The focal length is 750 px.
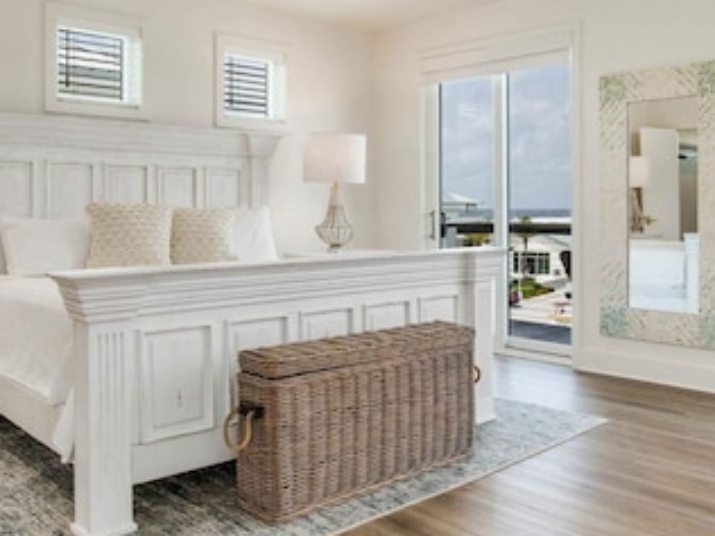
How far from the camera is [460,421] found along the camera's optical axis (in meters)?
3.31

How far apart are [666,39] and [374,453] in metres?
3.19

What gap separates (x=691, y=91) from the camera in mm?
4334

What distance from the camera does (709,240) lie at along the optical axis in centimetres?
435

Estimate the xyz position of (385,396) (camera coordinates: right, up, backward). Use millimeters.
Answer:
(120, -499, -2992)

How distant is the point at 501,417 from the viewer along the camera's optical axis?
393 cm

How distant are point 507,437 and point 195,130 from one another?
299 centimetres

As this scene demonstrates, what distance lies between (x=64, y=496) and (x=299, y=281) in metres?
1.19

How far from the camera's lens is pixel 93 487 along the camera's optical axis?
2619 millimetres

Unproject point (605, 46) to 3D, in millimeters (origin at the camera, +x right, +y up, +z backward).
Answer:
(1662, 1484, -4754)

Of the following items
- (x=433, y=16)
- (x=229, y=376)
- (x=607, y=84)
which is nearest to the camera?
(x=229, y=376)

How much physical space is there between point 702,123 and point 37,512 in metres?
3.94

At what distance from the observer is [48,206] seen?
4.61 metres

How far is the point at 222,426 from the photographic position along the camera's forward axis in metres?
2.95

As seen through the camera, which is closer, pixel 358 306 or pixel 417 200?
pixel 358 306

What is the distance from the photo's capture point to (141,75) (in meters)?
5.10

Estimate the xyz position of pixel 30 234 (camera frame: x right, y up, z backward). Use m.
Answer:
(-1.77, 0.20, -4.26)

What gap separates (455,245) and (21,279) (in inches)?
127

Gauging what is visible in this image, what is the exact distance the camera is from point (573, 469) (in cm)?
317

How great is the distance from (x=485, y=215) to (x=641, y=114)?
1.55m

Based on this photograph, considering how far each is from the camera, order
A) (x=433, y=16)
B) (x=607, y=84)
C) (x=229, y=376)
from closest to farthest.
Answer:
(x=229, y=376) → (x=607, y=84) → (x=433, y=16)

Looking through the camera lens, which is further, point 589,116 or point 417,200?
point 417,200

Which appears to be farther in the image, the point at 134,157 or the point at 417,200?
the point at 417,200
